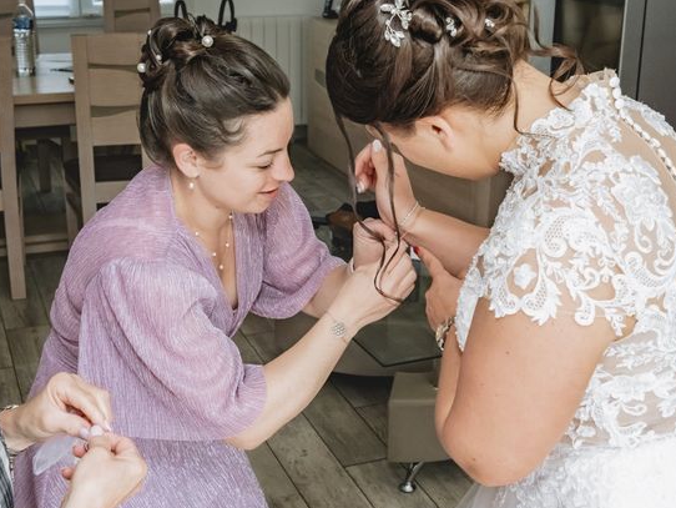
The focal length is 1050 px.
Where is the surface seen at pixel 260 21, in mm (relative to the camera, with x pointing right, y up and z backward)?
(-463, 1379, -6239)

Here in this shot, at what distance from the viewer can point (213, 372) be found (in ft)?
4.93

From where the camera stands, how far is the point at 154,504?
5.47 feet

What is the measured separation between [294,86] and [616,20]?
3872mm

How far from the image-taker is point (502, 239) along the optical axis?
46.5 inches

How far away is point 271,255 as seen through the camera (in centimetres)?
185

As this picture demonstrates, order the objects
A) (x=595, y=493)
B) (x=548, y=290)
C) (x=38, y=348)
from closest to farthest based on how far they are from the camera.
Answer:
(x=548, y=290) → (x=595, y=493) → (x=38, y=348)

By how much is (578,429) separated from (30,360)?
8.29 ft

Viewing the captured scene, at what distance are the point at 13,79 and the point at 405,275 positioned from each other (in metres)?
2.99

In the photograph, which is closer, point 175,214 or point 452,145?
point 452,145

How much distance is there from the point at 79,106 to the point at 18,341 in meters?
0.90

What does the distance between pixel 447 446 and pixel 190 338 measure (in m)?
0.44

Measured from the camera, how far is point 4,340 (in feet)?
11.9

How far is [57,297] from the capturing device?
5.53 feet

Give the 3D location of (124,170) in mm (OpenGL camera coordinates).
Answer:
(-870, 340, -4278)

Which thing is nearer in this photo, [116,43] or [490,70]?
[490,70]

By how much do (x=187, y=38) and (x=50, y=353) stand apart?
22.2 inches

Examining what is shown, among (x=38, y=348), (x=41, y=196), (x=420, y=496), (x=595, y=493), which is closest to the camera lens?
(x=595, y=493)

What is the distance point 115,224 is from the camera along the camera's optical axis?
1586 mm

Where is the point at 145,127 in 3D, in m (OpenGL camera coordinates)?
(-0.31, 0.20, -1.69)

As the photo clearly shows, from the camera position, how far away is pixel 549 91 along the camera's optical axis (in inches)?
49.5

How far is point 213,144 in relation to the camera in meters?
1.62

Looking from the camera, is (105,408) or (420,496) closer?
(105,408)
